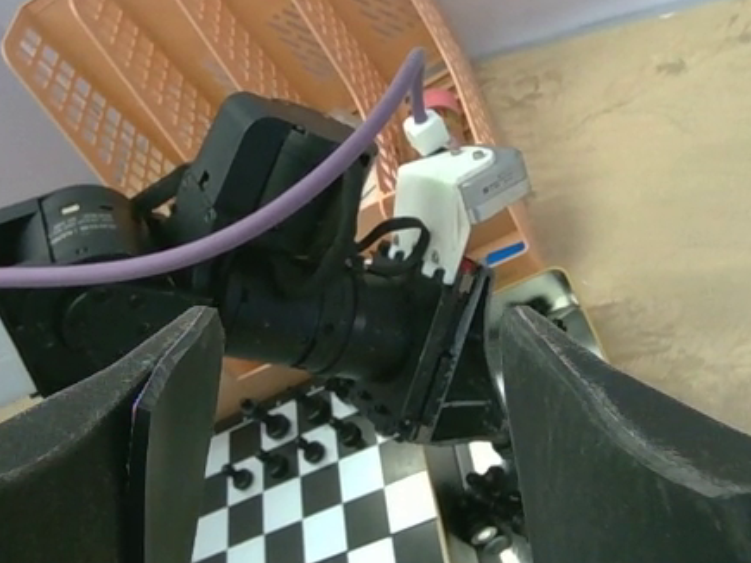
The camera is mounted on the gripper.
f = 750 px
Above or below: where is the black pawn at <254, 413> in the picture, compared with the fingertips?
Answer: below
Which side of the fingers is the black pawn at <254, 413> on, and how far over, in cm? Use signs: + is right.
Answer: -8.0
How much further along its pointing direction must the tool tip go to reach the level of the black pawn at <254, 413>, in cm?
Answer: 16.2
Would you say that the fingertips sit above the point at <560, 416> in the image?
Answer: yes
